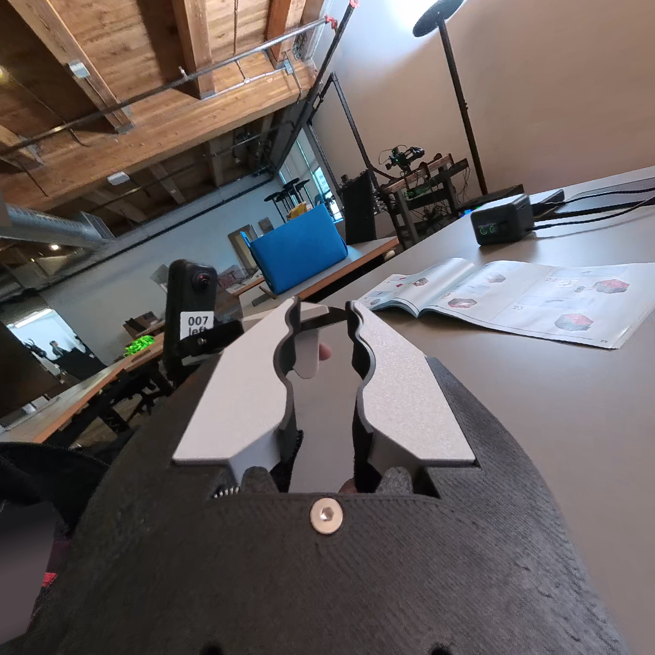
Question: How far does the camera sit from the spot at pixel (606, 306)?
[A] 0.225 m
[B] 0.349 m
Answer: A

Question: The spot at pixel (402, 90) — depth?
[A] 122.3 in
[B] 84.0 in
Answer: A

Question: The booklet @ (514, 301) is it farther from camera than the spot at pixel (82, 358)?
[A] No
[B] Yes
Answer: A

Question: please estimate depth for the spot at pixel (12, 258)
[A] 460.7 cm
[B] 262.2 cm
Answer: A

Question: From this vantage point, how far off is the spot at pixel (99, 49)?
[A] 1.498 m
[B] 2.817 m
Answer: B

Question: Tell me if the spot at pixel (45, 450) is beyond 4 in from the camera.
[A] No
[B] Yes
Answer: B

